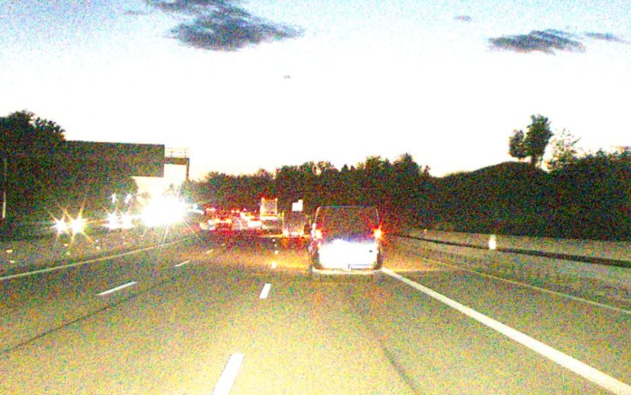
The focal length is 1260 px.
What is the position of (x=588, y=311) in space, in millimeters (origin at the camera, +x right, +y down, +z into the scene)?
(5014, 1987, 23116)

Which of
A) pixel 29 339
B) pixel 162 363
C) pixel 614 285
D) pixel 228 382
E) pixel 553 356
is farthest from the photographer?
pixel 614 285

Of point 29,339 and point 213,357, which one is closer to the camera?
point 213,357

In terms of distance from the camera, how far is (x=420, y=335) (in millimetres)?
17951

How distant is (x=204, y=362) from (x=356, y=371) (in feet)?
6.02

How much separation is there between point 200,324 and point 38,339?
3258mm

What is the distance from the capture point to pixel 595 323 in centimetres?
2003

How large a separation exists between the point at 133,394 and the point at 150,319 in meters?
8.96

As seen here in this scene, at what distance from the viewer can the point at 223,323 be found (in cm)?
1990

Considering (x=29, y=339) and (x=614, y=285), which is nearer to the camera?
(x=29, y=339)

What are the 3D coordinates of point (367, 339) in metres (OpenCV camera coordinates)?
(0.72, 1.88, 17.40)

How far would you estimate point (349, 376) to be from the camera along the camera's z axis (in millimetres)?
13108

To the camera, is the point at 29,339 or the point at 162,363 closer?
the point at 162,363

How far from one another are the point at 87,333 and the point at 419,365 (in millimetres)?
5591

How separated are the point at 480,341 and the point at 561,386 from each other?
15.4ft

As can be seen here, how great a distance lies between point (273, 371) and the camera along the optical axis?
13.4 meters

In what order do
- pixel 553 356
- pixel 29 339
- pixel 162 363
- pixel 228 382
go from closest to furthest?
pixel 228 382
pixel 162 363
pixel 553 356
pixel 29 339

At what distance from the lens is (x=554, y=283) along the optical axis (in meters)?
31.9

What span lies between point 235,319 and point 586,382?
29.4 ft

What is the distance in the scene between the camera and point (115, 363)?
14.1 metres

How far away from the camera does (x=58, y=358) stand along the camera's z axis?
14554 millimetres

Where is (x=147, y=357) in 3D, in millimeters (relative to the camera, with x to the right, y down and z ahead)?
(-1955, 1782, 14640)

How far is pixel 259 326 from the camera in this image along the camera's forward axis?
19.1 meters
